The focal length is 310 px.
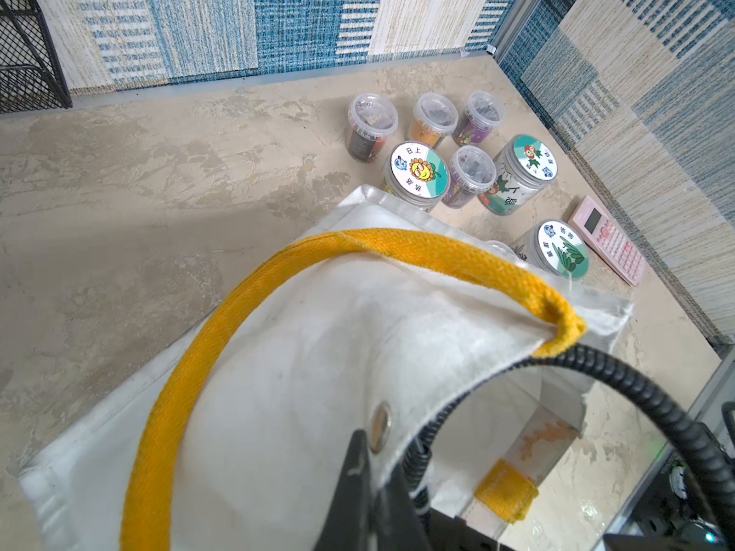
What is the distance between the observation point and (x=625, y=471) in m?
0.398

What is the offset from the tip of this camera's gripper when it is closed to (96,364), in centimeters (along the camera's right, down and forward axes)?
(-25.5, 3.0, 19.7)

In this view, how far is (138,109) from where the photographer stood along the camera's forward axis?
0.395 metres

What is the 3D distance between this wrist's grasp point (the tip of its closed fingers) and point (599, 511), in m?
0.444

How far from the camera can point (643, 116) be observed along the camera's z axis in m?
0.558

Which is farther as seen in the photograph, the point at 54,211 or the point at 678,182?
the point at 678,182

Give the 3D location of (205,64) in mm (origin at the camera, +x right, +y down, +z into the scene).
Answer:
(-235, -286, 444)

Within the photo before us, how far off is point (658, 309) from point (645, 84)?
38.1 cm

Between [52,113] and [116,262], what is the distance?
0.666ft

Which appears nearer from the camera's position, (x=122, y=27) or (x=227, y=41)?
(x=122, y=27)

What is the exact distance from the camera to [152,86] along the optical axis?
433 millimetres

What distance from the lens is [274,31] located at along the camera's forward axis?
1.487 feet

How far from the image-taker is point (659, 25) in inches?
19.67

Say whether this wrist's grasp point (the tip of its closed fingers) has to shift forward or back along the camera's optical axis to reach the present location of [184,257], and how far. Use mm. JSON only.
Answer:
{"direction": "forward", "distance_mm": 250}

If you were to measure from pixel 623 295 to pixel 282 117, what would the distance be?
2.015 feet

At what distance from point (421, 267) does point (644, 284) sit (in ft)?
2.072

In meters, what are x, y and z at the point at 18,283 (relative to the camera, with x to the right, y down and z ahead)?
(-0.333, 0.007, 0.299)

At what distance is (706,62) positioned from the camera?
470 millimetres

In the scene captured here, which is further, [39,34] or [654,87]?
[654,87]

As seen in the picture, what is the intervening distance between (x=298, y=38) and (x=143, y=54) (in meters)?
0.215

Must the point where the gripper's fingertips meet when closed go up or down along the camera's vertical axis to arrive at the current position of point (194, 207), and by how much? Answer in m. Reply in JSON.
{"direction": "up", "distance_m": 0.124}

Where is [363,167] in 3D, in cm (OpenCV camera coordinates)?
(-0.7, -15.0, 45.3)

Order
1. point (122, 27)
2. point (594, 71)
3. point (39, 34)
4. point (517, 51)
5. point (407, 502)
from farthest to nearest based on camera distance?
point (517, 51)
point (594, 71)
point (122, 27)
point (39, 34)
point (407, 502)

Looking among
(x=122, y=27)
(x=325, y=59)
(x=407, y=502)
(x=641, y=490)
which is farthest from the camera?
(x=325, y=59)

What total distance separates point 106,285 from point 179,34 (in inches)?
12.50

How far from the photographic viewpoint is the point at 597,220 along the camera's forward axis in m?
0.546

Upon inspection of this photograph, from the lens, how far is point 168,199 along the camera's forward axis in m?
0.365
